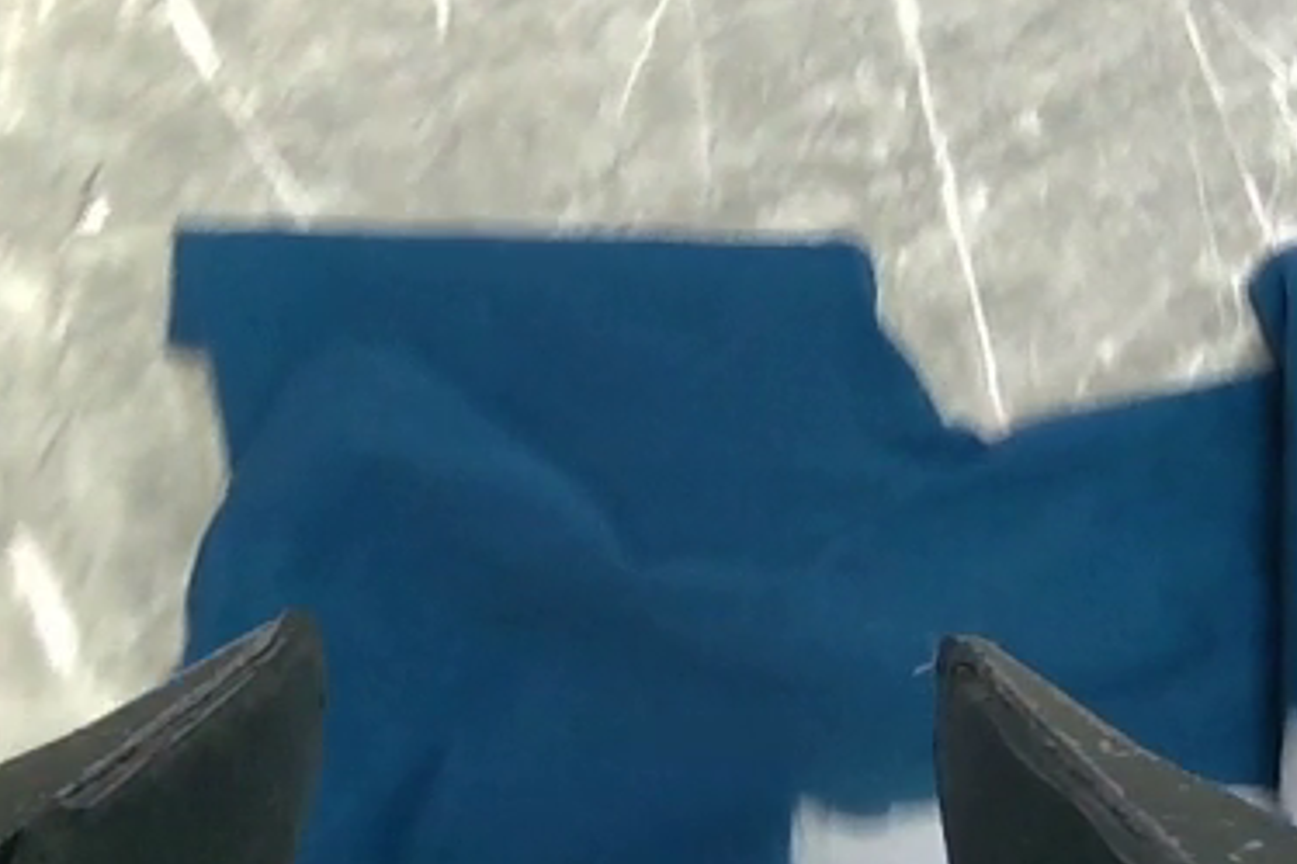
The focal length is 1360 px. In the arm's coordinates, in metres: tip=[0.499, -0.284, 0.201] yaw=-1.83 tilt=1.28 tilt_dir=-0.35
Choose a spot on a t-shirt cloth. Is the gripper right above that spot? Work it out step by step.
T-shirt cloth: at (632, 529)
Where the gripper would land: (421, 854)
Error right in the picture ≈ 0.045 m
Error up in the picture ≈ 0.082 m
Picture right, in the arm's axes = (cos(yaw), sin(yaw)) = (cos(-1.83), sin(-1.83)) = (-0.256, -0.967)
Picture up, in the arm's axes = (-sin(yaw), cos(yaw)) = (0.967, -0.256)
Move = error right × picture right + error up × picture up = 0.045 × (-0.256, -0.967) + 0.082 × (0.967, -0.256) = (0.068, -0.065) m
Goal = tip + move = (0.499, -0.284) + (0.068, -0.065) = (0.567, -0.349) m
Distance to move = √(0.068² + (-0.065)²) = 0.094 m
Lined up (within 0.02 m)? 0.094 ≥ 0.02, so no
